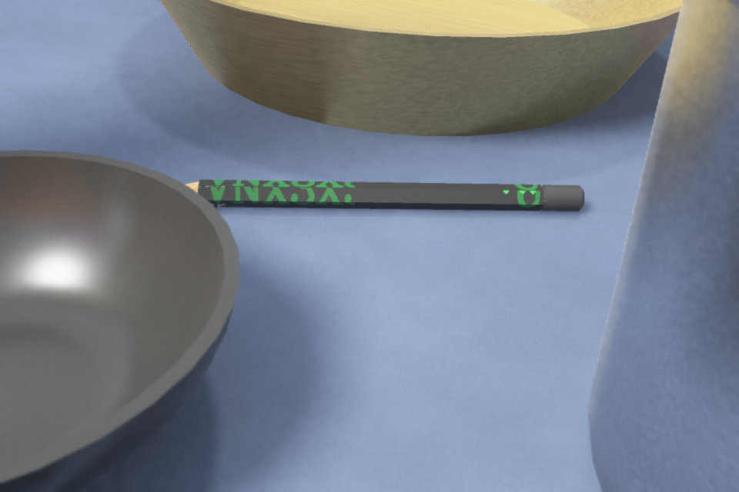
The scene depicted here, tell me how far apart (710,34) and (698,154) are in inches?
0.65

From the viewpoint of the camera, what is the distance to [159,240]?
0.600 feet

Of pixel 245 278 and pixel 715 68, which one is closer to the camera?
pixel 715 68

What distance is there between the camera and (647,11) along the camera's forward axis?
13.65 inches

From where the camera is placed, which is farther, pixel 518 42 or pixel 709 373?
pixel 518 42

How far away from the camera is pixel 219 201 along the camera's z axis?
23.3cm

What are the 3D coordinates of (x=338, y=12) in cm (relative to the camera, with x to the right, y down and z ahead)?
(-1.5, -11.4, 38.5)

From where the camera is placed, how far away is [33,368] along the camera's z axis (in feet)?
0.557

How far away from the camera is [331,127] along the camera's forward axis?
286 mm

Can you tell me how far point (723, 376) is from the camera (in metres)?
0.109

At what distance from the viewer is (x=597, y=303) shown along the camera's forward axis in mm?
205

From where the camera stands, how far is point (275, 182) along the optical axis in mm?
235

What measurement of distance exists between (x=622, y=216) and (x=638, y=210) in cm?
10.5

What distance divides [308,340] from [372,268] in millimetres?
34

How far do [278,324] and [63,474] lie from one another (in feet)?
0.263

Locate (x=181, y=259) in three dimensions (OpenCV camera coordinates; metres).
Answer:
(-0.042, 0.003, 0.178)

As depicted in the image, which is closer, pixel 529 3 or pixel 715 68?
pixel 715 68
